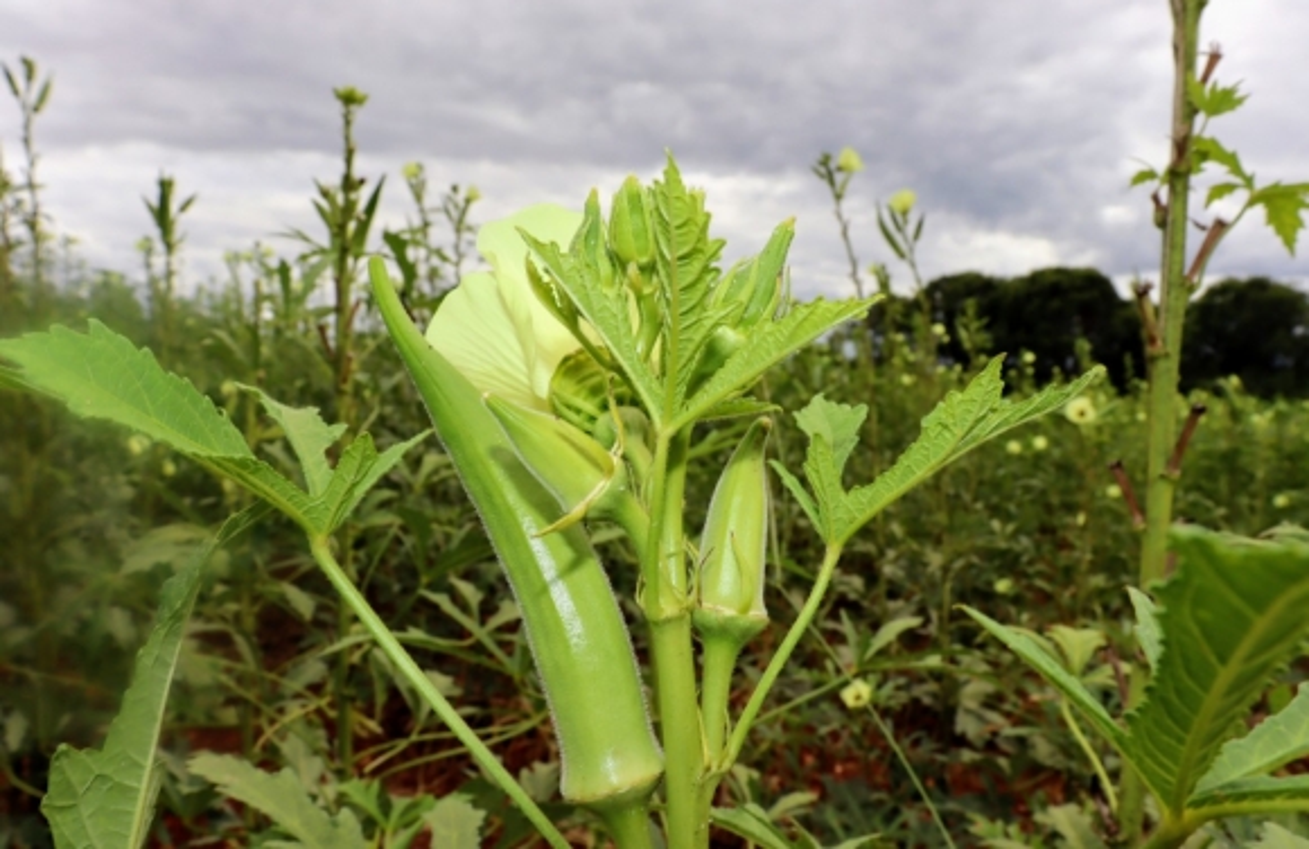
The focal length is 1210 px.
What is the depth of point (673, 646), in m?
0.290
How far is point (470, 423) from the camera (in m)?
0.313
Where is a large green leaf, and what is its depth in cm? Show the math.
Location: (926, 450)
Endpoints: (802, 502), (1097, 366)
Size in the image = √((1097 - 802)² + (502 - 366)²) = 325 px
Physical size ≈ 8.0 cm
Distance = focal length × physical size / size in the image = 1210 × 8.0 / 325 = 29.8 cm
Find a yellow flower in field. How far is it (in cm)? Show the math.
Location: (506, 312)
Endpoints: (493, 394), (526, 208)
Size in the image = √((526 - 493)² + (394 - 208)²) = 189 px
Physical size ≈ 4.9 cm
Distance = focal length × physical size / size in the image = 1210 × 4.9 / 189 = 31.4 cm
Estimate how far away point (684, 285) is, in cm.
27.0
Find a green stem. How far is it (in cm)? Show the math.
Location: (784, 651)
Endpoints: (723, 766), (840, 545)
Size in the image = √((840 - 723)² + (766 - 545)²) = 250 px
Physical size ≈ 6.3 cm
Distance = focal length × physical size / size in the image = 1210 × 6.3 / 250 = 30.5 cm
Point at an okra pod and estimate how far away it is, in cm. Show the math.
Location: (545, 590)
Endpoints: (378, 260), (644, 807)
Size in the image = √((644 - 378)² + (807 - 260)²) = 608 px
Physical size ≈ 15.2 cm
Distance = focal length × physical size / size in the image = 1210 × 15.2 / 608 = 30.2 cm
